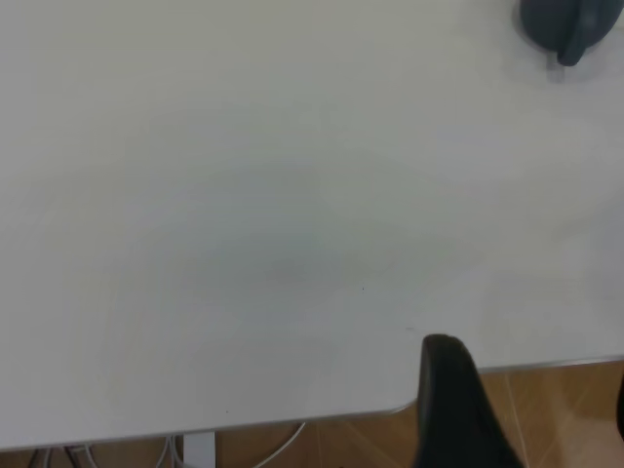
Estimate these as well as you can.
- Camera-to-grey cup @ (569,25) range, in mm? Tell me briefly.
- 536 mm, roughly.
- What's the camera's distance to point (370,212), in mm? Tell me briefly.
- Estimated at 513 mm.
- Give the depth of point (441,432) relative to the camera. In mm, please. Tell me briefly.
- Roughly 98 mm from the viewpoint.
